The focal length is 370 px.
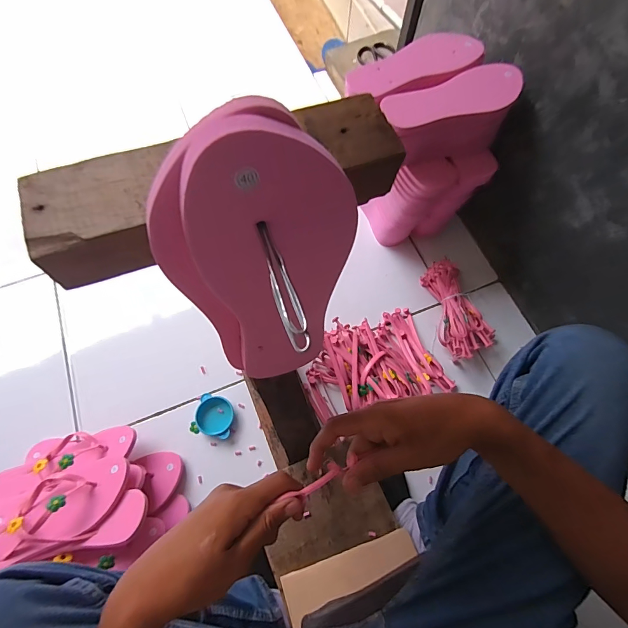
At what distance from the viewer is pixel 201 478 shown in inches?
26.08

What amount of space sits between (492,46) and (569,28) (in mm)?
146

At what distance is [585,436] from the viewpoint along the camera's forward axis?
1.213 ft

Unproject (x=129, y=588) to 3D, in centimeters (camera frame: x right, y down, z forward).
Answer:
(-12.7, 18.9, 25.2)

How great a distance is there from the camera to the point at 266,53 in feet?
3.78

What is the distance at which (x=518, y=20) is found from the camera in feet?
1.93

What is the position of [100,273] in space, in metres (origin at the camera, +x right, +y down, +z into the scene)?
(-0.125, -0.024, 0.214)

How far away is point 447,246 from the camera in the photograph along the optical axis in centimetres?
84.0

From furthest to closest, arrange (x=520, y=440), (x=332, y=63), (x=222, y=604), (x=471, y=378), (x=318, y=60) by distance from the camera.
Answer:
(x=318, y=60), (x=332, y=63), (x=471, y=378), (x=222, y=604), (x=520, y=440)

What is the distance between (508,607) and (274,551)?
303 mm

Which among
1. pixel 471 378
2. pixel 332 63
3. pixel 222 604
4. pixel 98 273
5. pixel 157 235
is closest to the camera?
pixel 157 235

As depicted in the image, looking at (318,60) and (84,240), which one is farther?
(318,60)

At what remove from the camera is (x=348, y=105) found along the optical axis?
233 millimetres

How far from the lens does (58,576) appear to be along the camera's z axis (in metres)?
0.33

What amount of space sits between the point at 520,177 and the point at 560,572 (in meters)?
0.61

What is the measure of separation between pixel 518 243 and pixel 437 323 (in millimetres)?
224

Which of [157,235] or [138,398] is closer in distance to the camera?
[157,235]

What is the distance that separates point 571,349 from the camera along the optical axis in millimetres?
385

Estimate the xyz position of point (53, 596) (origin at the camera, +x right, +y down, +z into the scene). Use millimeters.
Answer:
(-215, 232, 301)

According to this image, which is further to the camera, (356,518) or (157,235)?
(356,518)

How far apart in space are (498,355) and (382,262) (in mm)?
312

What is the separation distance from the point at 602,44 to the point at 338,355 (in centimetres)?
60.0

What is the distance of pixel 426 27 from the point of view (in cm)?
78.3
